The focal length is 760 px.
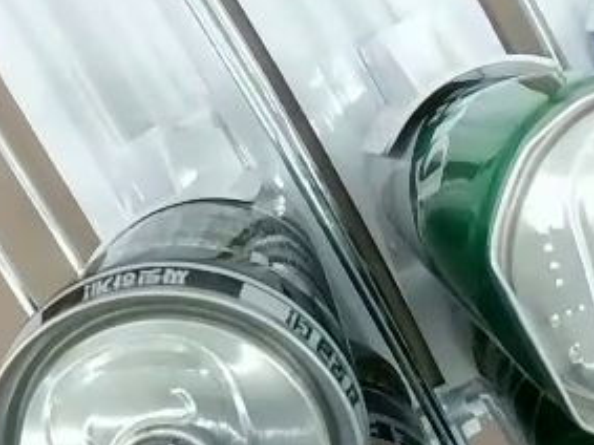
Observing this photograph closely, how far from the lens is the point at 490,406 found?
24.2 centimetres

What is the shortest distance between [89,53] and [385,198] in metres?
0.098

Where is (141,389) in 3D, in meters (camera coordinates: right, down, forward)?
(-0.020, 0.022, 0.096)

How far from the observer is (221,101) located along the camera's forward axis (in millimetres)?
226

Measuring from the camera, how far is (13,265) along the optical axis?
0.239m

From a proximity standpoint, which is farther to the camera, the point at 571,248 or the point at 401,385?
the point at 401,385

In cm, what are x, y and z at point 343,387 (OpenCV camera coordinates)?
(0.6, 2.1, 9.8)

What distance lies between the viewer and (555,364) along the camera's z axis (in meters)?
0.101

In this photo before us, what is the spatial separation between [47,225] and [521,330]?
178mm

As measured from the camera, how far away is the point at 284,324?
0.312ft

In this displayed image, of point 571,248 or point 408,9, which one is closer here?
point 571,248

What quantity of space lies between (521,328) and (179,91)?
15.2cm

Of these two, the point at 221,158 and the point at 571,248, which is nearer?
the point at 571,248

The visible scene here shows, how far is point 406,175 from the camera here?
6.43 inches

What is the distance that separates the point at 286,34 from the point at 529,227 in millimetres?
141

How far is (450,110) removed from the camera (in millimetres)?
147

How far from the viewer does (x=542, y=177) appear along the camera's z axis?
0.098m

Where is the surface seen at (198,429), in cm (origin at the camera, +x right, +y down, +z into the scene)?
(-1.3, 2.7, 9.5)

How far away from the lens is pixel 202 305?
95mm

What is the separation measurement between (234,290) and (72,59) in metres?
0.151

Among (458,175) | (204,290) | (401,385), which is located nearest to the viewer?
(204,290)

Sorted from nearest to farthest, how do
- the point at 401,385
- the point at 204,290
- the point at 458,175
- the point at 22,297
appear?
the point at 204,290 → the point at 458,175 → the point at 401,385 → the point at 22,297
